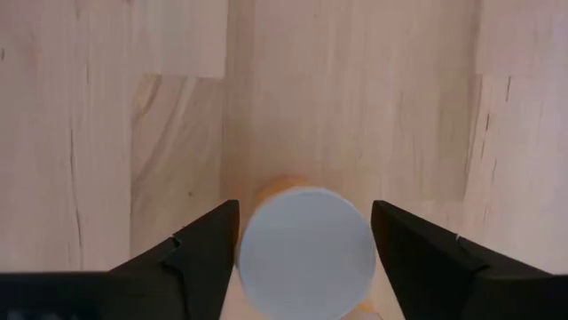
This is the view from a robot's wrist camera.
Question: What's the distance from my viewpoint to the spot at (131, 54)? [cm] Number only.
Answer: 14

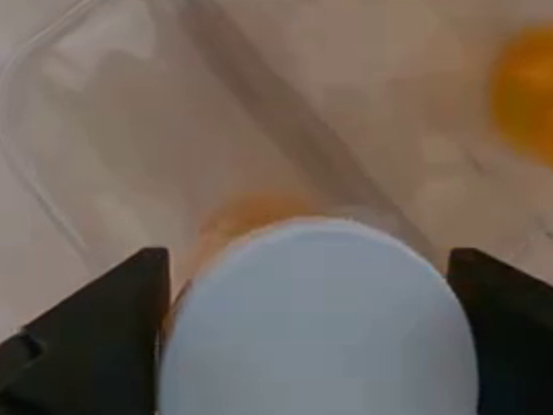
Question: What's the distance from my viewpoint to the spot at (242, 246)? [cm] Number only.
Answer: 8

